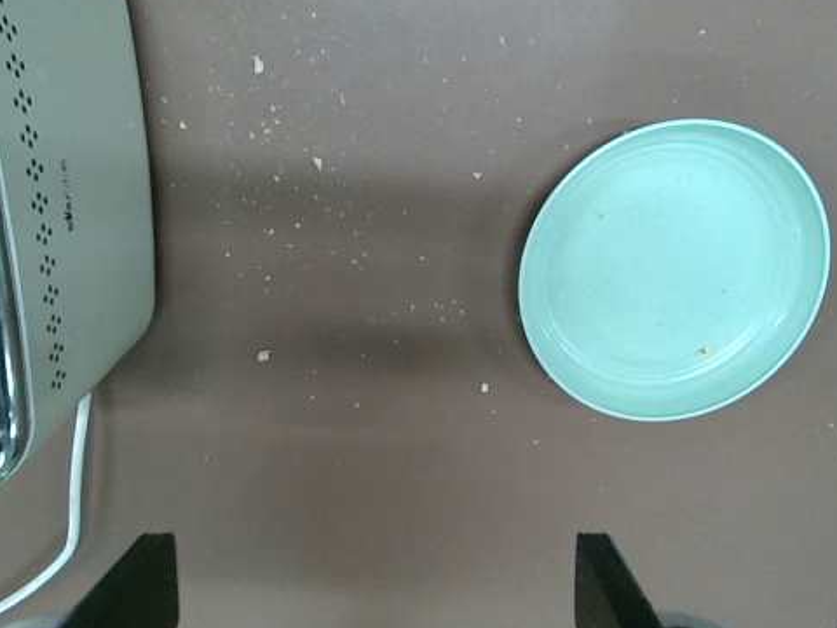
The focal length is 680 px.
Query: You're trying to reach the mint-green plate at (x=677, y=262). Move left or right?
Result: right
Query: The toaster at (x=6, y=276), left of the hand or right of it?
Result: left
Query: How far forward must the end effector still travel before its fingertips come level with the toaster?
Result: roughly 3.6 in
Query: What's the remaining forward stroke to the mint-green plate?
Result: roughly 11.1 in
Query: In the camera on the hand, the mint-green plate is how much up or down from the gripper center line?
Result: up: 2.2 in
Query: How far up or down in the gripper frame must the TCP shift to be aligned with the toaster?
Result: up: 2.4 in
